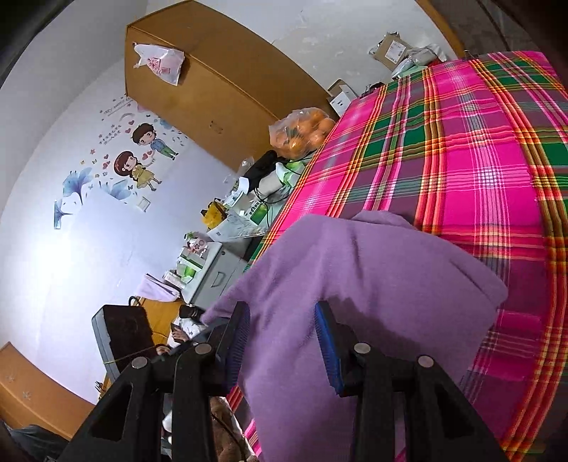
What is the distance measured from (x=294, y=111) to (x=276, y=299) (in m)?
0.88

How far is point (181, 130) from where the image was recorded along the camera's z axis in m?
1.45

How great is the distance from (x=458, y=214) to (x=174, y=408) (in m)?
0.22

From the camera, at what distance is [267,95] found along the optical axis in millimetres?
977

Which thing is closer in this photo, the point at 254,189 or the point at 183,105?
the point at 254,189

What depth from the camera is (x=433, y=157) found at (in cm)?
19.0

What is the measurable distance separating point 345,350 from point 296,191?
394 millimetres

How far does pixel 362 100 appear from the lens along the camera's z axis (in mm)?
466

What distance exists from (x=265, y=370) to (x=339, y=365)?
3.99 inches

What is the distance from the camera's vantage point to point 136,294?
1.22m

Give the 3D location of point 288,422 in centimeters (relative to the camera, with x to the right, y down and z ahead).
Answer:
(0.4, 11.8, 11.5)

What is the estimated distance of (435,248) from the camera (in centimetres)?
12.4

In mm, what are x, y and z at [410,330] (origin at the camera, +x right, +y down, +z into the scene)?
(78, 48, 109)

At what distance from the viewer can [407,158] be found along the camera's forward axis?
0.23m

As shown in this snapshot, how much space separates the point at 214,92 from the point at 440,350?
4.457 feet

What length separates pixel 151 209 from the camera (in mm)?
1410

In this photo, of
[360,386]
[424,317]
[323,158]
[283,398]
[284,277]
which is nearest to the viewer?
[360,386]

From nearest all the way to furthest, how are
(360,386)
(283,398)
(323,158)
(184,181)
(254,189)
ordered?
(360,386) < (283,398) < (323,158) < (254,189) < (184,181)

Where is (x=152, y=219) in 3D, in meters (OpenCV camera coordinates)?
(-0.963, -0.227, 1.416)

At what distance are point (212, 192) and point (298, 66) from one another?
1178 millimetres

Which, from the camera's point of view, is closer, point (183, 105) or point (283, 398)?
point (283, 398)

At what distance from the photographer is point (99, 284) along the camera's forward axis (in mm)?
1150

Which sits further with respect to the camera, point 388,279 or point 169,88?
point 169,88
